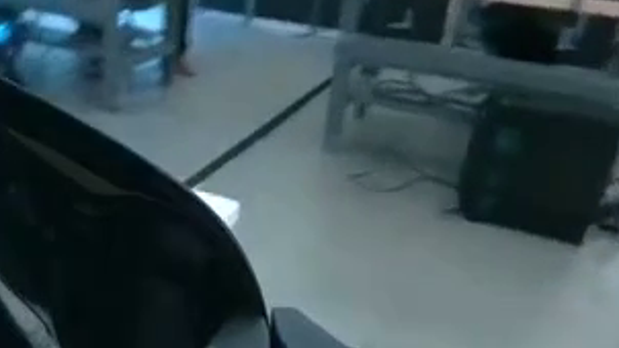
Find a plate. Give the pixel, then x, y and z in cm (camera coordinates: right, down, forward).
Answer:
[48, 224], at (-4.7, 0.9, 11.5)

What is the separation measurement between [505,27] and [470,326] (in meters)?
1.57

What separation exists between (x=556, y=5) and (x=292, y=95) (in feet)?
5.37

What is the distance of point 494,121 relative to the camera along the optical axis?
264.5 cm

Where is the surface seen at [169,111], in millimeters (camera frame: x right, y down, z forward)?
(-755, -331, 3527)

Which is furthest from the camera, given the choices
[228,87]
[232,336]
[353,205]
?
[228,87]

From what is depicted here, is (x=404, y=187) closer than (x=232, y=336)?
No

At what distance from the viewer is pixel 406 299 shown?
2.20m

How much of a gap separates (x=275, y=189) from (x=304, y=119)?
86.0 centimetres

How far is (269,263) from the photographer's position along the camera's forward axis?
2.29 m

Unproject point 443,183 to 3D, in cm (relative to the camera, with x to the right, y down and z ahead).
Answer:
(58.3, 4.8, 308.1)

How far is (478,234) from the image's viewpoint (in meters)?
2.68

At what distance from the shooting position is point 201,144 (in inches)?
124.42

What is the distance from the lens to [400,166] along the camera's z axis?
3167 mm

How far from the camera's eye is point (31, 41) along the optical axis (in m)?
3.54

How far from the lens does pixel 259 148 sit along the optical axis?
319.0cm

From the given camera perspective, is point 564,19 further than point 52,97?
No

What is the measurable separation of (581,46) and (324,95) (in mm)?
1496
